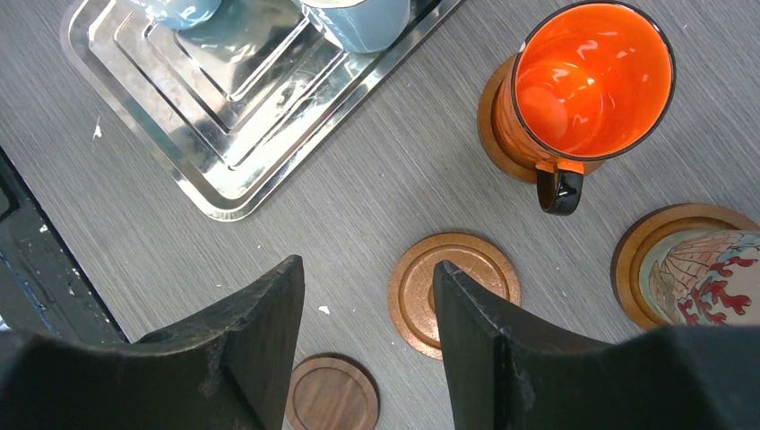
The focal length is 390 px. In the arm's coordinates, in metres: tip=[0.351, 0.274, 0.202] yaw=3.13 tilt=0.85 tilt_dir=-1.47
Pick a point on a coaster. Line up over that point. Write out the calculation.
Coaster: at (460, 248)
Spot straight below the gripper: (398, 235)
Gap right in the image ≈ 0.052 m
Gap up in the image ≈ -0.010 m
Image right, in the arm's axes = (cos(yaw), sin(yaw)) = (cos(3.13), sin(3.13)) = (-1.000, 0.012)
Image up, in the arm's axes = (-sin(yaw), cos(yaw)) = (-0.012, -1.000)
Move = gap right × image right + gap up × image up = 0.052 × (-1.000, 0.012) + (-0.010) × (-0.012, -1.000) = (-0.052, 0.011) m
Goal = tip + move = (0.351, 0.274) + (-0.052, 0.011) = (0.299, 0.285) m
Distance to move = √((-0.052)² + 0.011²) = 0.053 m
Lined up before moving (within 0.02 m)? 0.053 ≥ 0.02, so no
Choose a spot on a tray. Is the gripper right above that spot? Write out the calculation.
Tray: at (233, 91)
Spot straight below the gripper: (398, 235)
Gap right in the image ≈ -0.148 m
Gap up in the image ≈ 0.129 m
Image right, in the arm's axes = (cos(yaw), sin(yaw)) = (cos(3.13), sin(3.13)) = (-1.000, 0.012)
Image up, in the arm's axes = (-sin(yaw), cos(yaw)) = (-0.012, -1.000)
Move = gap right × image right + gap up × image up = -0.148 × (-1.000, 0.012) + 0.129 × (-0.012, -1.000) = (0.146, -0.131) m
Goal = tip + move = (0.351, 0.274) + (0.146, -0.131) = (0.497, 0.143) m
Distance to move = √(0.146² + (-0.131)²) = 0.196 m
Lined up (within 0.02 m)? 0.196 ≥ 0.02, so no
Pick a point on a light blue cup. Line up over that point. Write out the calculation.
Light blue cup: at (362, 24)
Spot straight below the gripper: (398, 235)
Gap right in the image ≈ -0.017 m
Gap up in the image ≈ 0.141 m
Image right, in the arm's axes = (cos(yaw), sin(yaw)) = (cos(3.13), sin(3.13)) = (-1.000, 0.012)
Image up, in the arm's axes = (-sin(yaw), cos(yaw)) = (-0.012, -1.000)
Move = gap right × image right + gap up × image up = -0.017 × (-1.000, 0.012) + 0.141 × (-0.012, -1.000) = (0.015, -0.141) m
Goal = tip + move = (0.351, 0.274) + (0.015, -0.141) = (0.366, 0.133) m
Distance to move = √(0.015² + (-0.141)²) = 0.142 m
Lined up before moving (within 0.02 m)? 0.142 ≥ 0.02, so no
